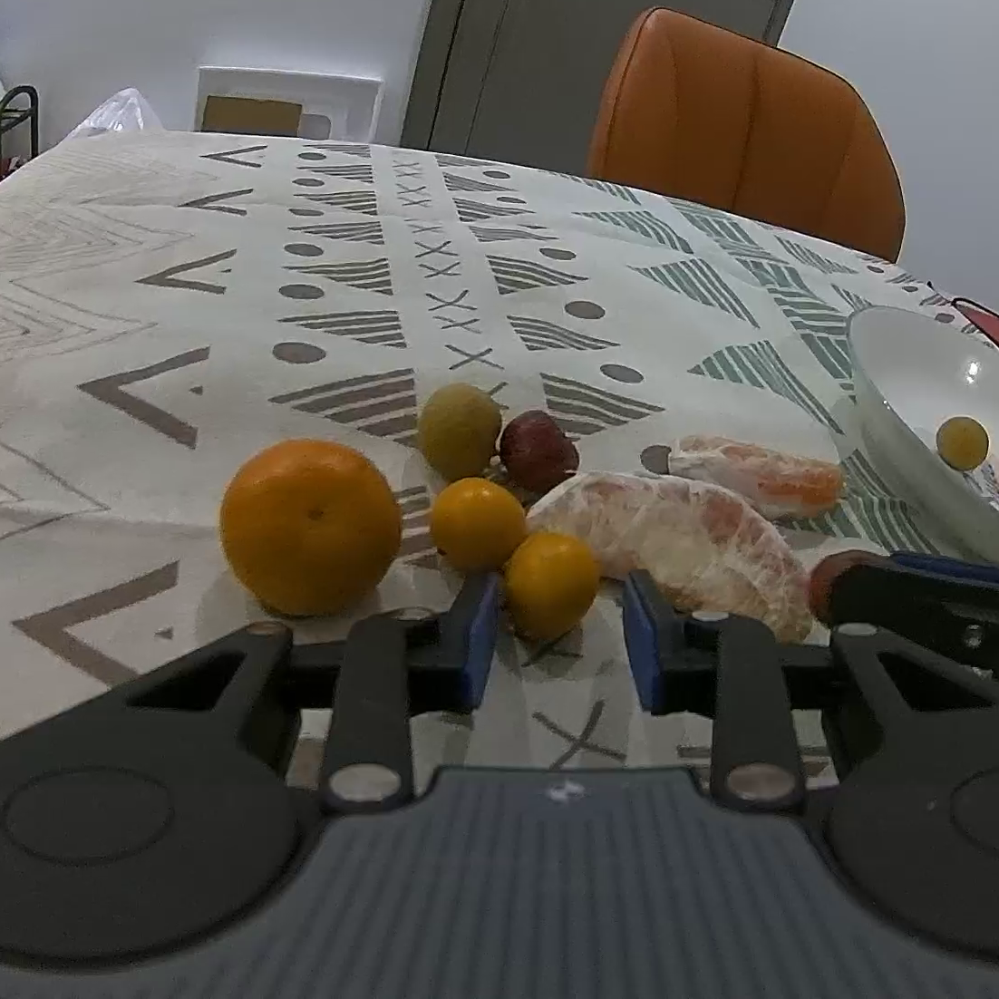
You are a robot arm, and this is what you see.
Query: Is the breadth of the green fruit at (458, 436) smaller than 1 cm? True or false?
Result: False
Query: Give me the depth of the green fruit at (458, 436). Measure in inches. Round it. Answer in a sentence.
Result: From where the picture was taken, the green fruit at (458, 436) is about 8 in away.
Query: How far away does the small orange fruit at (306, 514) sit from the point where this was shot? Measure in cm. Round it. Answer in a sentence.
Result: Looking through the camera, the small orange fruit at (306, 514) is about 14 cm away.
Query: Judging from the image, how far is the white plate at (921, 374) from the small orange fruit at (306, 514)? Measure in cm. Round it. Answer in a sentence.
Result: The distance of the white plate at (921, 374) from the small orange fruit at (306, 514) is about 32 cm.
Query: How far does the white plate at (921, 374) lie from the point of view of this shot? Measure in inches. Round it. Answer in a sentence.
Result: The distance from the camera to the white plate at (921, 374) is 13 in.
